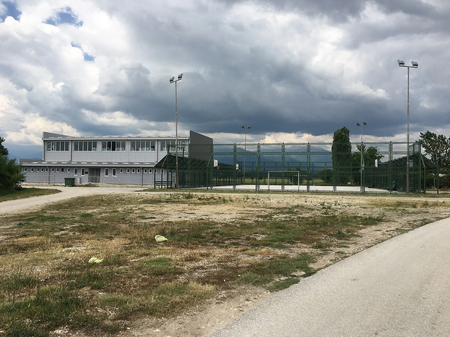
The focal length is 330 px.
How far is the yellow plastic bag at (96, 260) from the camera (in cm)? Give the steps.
Opposite edges: (89, 260), (103, 260)
Actual size ≈ 29.8 cm
Size in the image = 103 - 89 = 14 px
Depth = focal length * actual size / size in the image = 330 * 29.8 / 14 = 702.4 cm
